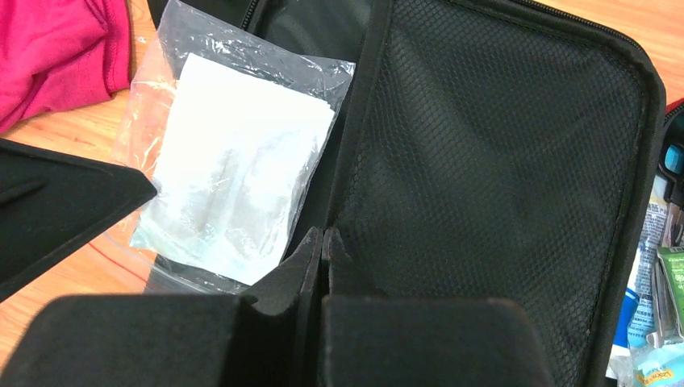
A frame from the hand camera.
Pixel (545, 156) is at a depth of 17.4cm.
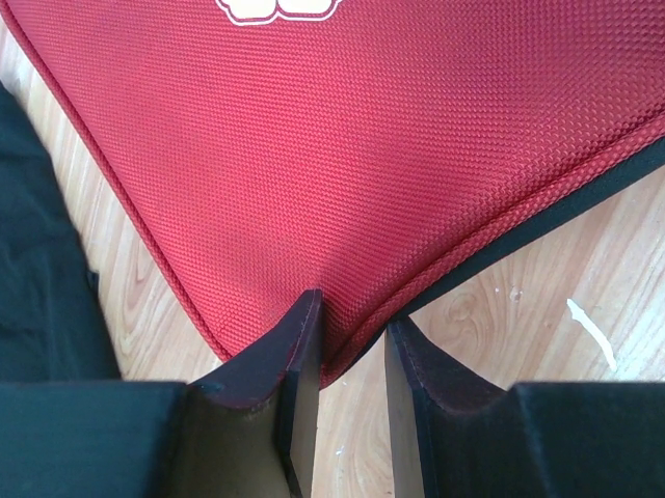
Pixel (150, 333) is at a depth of 31.0cm.
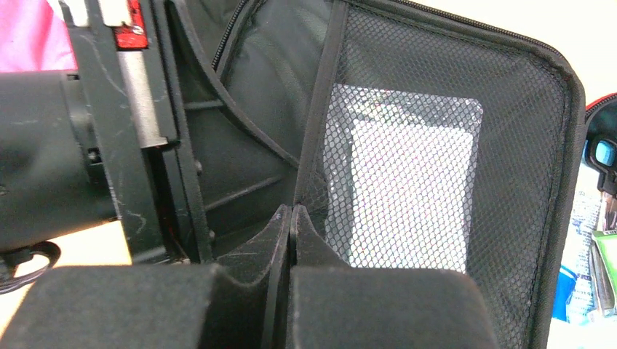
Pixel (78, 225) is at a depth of 10.1cm.
